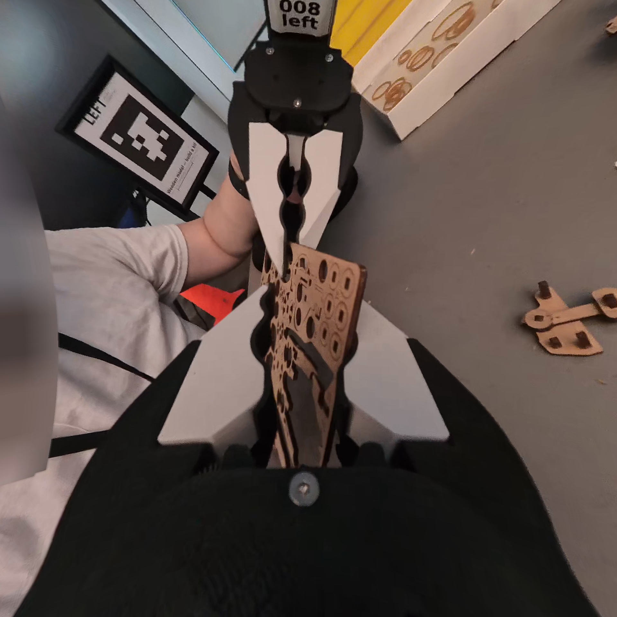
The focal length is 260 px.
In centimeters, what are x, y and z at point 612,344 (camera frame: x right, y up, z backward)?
(13.6, -1.6, -11.6)

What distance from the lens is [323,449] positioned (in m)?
0.110

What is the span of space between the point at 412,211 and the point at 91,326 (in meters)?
0.358

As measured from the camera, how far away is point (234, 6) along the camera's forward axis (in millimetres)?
1915

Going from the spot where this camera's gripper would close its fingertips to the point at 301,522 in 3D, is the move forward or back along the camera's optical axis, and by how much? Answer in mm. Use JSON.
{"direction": "back", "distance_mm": 107}

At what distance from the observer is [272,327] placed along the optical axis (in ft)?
0.596

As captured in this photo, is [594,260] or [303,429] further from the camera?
[303,429]

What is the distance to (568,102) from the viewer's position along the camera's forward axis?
0.568 ft

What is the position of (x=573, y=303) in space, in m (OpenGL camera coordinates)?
(0.134, 0.002, -0.131)

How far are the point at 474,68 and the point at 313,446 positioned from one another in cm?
36.0

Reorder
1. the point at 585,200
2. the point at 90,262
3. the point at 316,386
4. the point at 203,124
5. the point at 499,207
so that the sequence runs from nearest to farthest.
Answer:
1. the point at 316,386
2. the point at 585,200
3. the point at 499,207
4. the point at 90,262
5. the point at 203,124

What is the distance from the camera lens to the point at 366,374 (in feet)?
0.262

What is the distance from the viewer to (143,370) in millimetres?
310

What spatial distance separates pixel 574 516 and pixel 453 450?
99mm

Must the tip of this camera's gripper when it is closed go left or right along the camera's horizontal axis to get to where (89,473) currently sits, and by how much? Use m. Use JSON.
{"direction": "left", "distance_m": 0.046}

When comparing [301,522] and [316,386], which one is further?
[316,386]

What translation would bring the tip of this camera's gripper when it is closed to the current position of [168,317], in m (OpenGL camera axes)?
(-0.200, -0.026, -0.220)

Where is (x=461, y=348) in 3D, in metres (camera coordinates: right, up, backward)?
(0.093, -0.024, -0.157)

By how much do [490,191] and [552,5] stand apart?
0.180m

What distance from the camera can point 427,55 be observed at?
31.0 centimetres

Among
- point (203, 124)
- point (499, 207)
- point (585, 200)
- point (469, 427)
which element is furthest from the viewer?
point (203, 124)

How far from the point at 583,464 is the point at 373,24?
49.6 centimetres

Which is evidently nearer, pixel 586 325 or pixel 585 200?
pixel 586 325

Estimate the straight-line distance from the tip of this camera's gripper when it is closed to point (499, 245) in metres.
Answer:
0.128

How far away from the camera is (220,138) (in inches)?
94.17

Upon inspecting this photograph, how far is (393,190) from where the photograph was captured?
0.841 ft

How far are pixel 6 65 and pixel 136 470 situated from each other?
1729 mm
